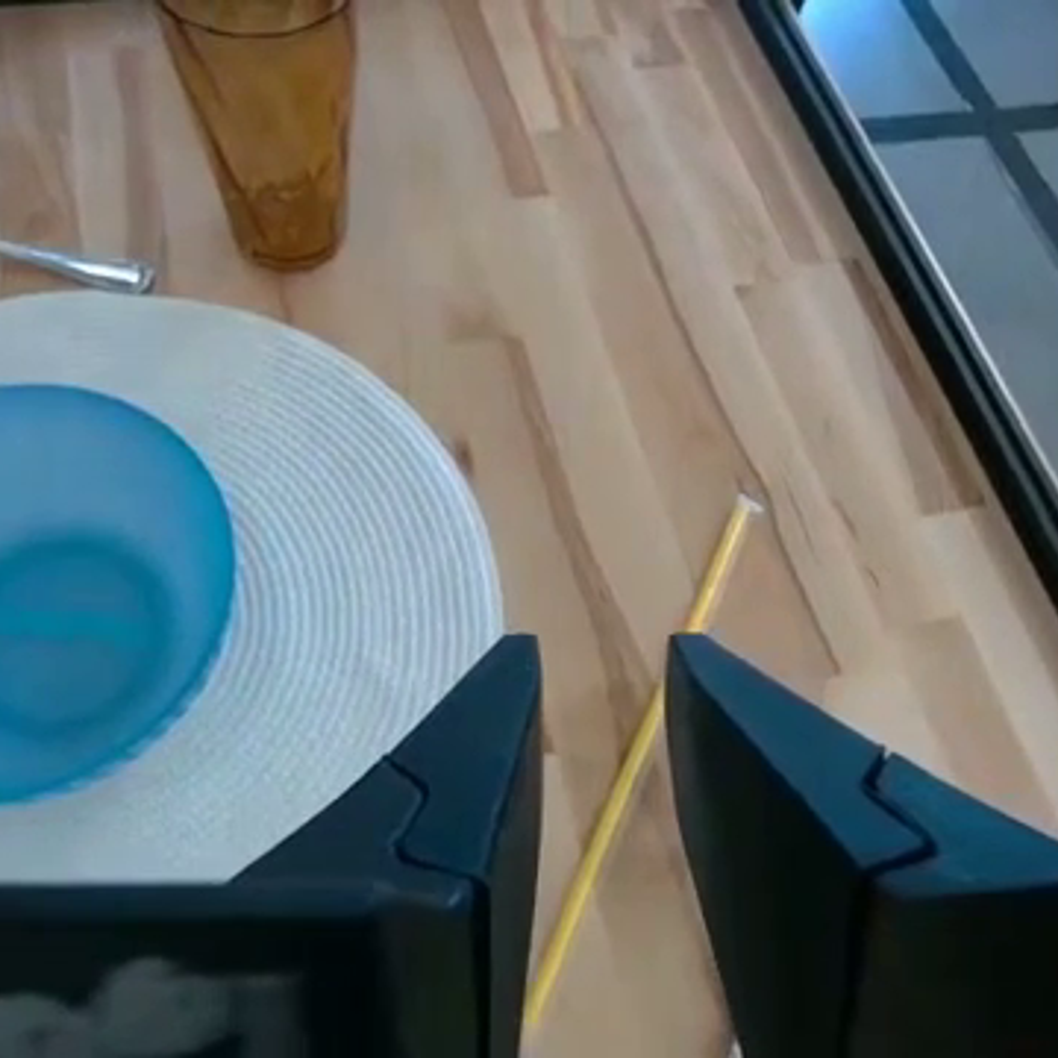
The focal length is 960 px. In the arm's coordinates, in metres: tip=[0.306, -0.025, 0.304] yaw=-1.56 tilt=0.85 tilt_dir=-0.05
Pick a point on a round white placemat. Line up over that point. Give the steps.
Round white placemat: at (365, 615)
Where the gripper would land: (503, 934)
Offset right in the picture ≈ -0.067 m
Offset up in the picture ≈ 0.135 m
Picture right, in the arm's axes = (cos(yaw), sin(yaw)) = (cos(-1.56), sin(-1.56)) = (0.011, -1.000)
Picture up, in the arm's axes = (-sin(yaw), cos(yaw)) = (1.000, 0.011)
Move = offset right × picture right + offset up × picture up = -0.067 × (0.011, -1.000) + 0.135 × (1.000, 0.011) = (0.134, 0.068) m
Target = tip + move = (0.306, -0.025) + (0.134, 0.068) = (0.440, 0.043) m
Length of the move = √(0.134² + 0.068²) = 0.150 m
Lined up before moving (within 0.02 m)? 0.150 ≥ 0.02, so no
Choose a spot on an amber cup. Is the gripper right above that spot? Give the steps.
Amber cup: at (260, 48)
Where the gripper would land: (503, 934)
Offset right in the picture ≈ -0.113 m
Offset up in the picture ≈ 0.315 m
Picture right, in the arm's axes = (cos(yaw), sin(yaw)) = (cos(-1.56), sin(-1.56)) = (0.011, -1.000)
Picture up, in the arm's axes = (-sin(yaw), cos(yaw)) = (1.000, 0.011)
Move = offset right × picture right + offset up × picture up = -0.113 × (0.011, -1.000) + 0.315 × (1.000, 0.011) = (0.314, 0.116) m
Target = tip + move = (0.306, -0.025) + (0.314, 0.116) = (0.620, 0.091) m
Length of the move = √(0.314² + 0.116²) = 0.335 m
Lined up (within 0.02 m)? 0.335 ≥ 0.02, so no
